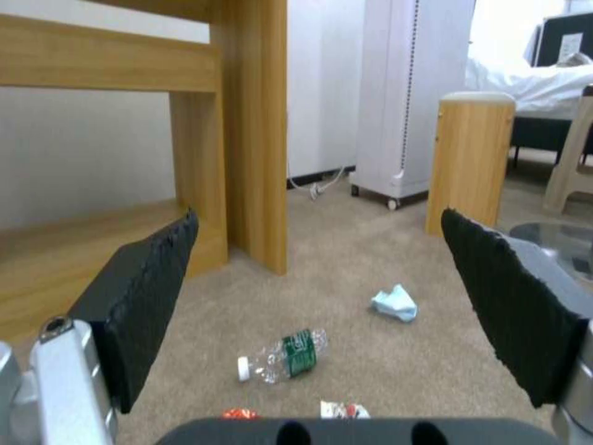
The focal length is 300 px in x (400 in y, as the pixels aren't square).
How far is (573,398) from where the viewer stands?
7.1 cm

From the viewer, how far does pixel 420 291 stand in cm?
69.7

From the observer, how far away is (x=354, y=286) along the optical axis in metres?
0.710

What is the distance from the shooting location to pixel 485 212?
0.910 metres

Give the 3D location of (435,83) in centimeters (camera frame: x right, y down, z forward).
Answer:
(55.6, -42.4, 121.0)

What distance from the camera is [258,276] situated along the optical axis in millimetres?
739

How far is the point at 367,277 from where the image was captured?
0.747 m

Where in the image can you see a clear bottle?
[284,356]

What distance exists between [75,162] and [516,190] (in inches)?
77.79

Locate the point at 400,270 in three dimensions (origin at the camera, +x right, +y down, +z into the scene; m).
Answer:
(0.268, 0.094, 0.783)

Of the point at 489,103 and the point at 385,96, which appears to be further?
the point at 385,96

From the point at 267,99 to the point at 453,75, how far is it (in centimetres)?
98.3

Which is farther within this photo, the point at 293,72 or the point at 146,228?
the point at 293,72

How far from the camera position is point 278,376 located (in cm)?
47.0

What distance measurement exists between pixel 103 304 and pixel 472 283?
115 mm

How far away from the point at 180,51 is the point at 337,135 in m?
1.101

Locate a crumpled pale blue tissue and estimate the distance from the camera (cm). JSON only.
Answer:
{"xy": [396, 302], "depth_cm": 59.9}

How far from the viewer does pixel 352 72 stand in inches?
64.38

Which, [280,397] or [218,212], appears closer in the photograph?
[280,397]
